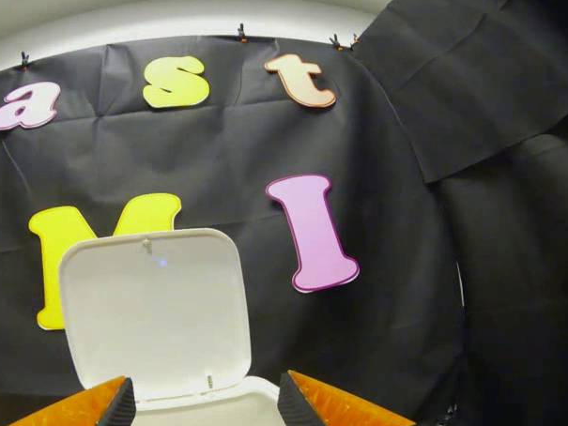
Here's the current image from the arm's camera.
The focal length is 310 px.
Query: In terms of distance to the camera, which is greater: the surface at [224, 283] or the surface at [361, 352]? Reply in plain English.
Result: The surface at [361, 352] is deeper.
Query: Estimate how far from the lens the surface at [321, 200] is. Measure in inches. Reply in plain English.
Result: 28.7 inches.
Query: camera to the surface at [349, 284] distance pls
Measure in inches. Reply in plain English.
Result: It's 26.2 inches away.
